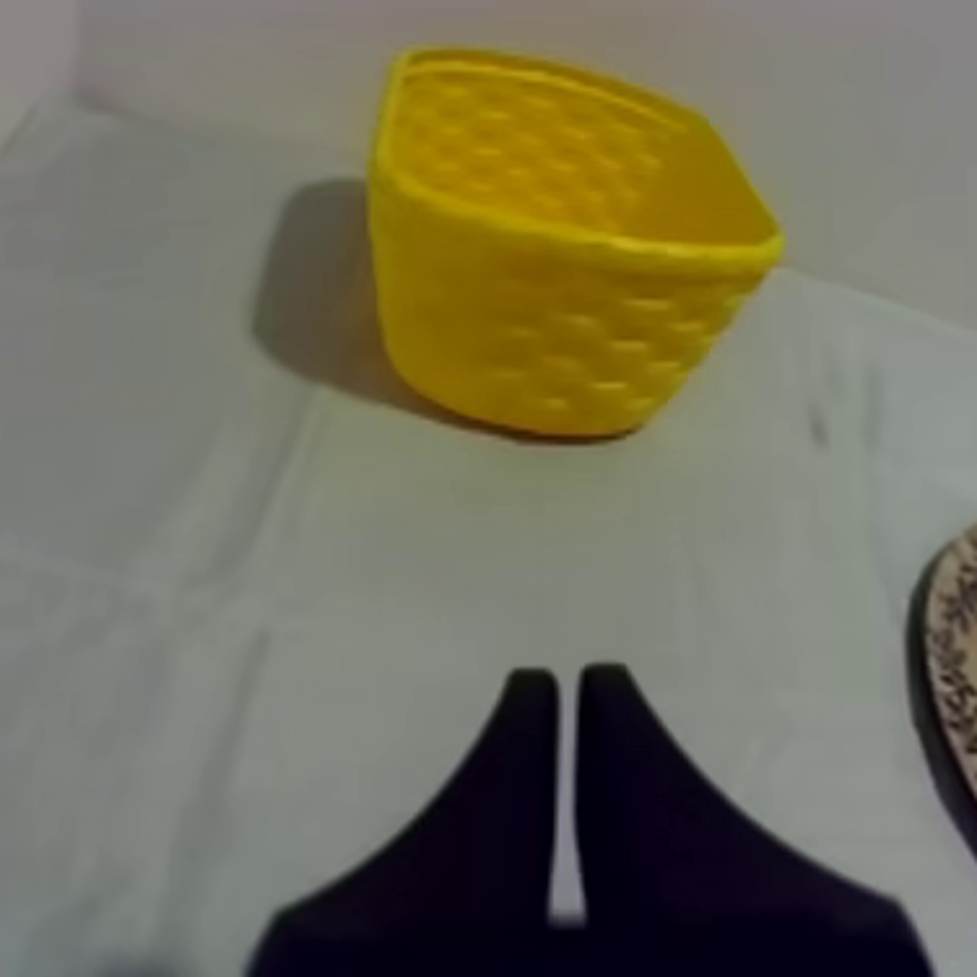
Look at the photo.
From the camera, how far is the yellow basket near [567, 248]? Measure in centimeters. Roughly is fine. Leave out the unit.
39
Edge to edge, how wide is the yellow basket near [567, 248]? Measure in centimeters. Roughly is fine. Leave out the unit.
17
